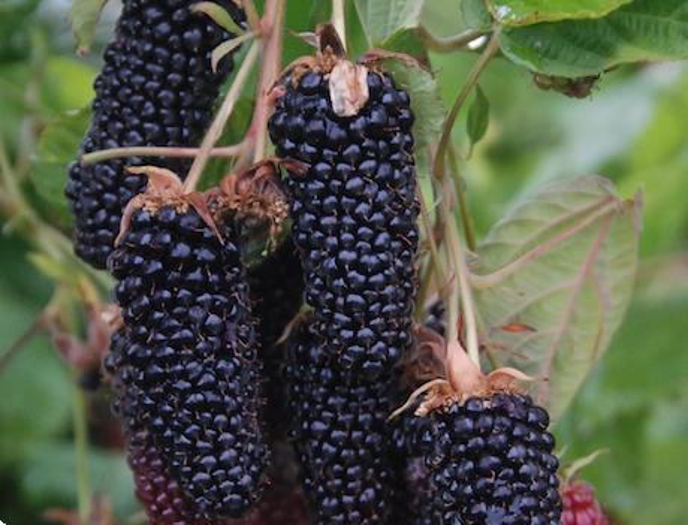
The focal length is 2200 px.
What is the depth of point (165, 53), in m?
0.350
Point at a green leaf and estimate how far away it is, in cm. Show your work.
Position in the image: (558, 281)
Endpoints: (537, 398), (588, 177)
Apparent size = sqrt((588 - 537)^2 + (398 - 177)^2) = 227 px
True size ≈ 4.0 cm
Distance = focal length * true size / apparent size = 2200 * 4.0 / 227 = 38.8 cm
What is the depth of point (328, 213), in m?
0.325
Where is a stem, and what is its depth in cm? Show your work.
Position in the image: (461, 290)
Endpoints: (446, 184), (477, 368)
Apparent size = sqrt((477 - 446)^2 + (368 - 184)^2) = 187 px
True size ≈ 3.0 cm
Distance = focal length * true size / apparent size = 2200 * 3.0 / 187 = 35.3 cm
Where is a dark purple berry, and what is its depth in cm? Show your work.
Position in the image: (189, 355)
Endpoints: (162, 205), (222, 516)
Apparent size = sqrt((222 - 162)^2 + (516 - 205)^2) = 317 px
True size ≈ 4.7 cm
Distance = focal length * true size / apparent size = 2200 * 4.7 / 317 = 32.6 cm
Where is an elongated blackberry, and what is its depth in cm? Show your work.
Position in the image: (353, 210)
Endpoints: (329, 48), (374, 377)
Apparent size = sqrt((374 - 329)^2 + (377 - 48)^2) = 332 px
True size ≈ 4.9 cm
Distance = focal length * true size / apparent size = 2200 * 4.9 / 332 = 32.5 cm
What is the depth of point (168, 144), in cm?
35.0
